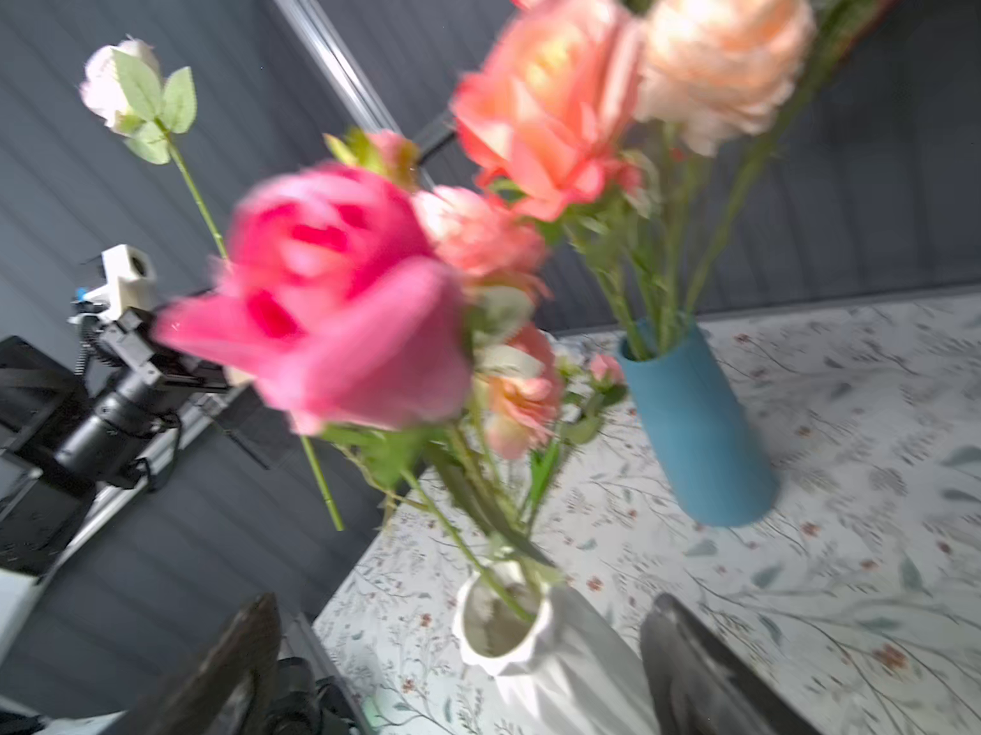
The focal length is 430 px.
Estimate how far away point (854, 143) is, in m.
0.471
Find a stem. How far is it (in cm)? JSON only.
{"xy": [490, 578], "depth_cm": 28.0}
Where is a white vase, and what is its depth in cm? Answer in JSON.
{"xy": [570, 674], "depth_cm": 24.4}
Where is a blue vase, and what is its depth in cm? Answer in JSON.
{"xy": [707, 445], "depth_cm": 39.4}
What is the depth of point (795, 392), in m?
0.510
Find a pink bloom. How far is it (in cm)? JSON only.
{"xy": [541, 110], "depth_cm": 15.3}
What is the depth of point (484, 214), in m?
0.160
